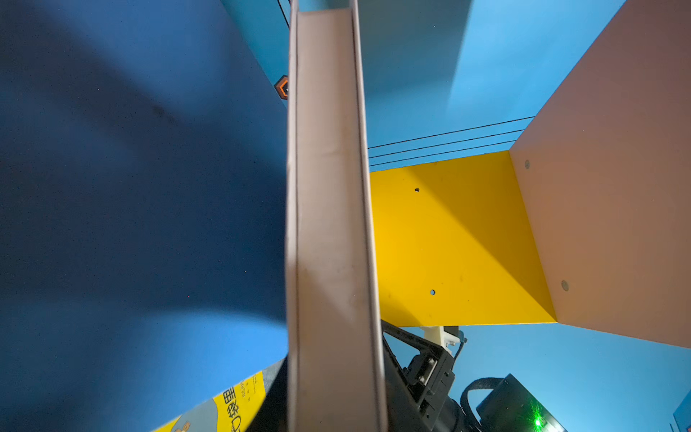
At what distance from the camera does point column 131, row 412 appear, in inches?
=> about 3.0 in
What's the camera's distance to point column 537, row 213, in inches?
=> about 10.9 in
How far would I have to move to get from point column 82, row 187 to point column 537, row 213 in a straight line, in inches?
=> about 14.5 in
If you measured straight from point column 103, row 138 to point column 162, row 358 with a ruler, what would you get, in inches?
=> about 2.9 in
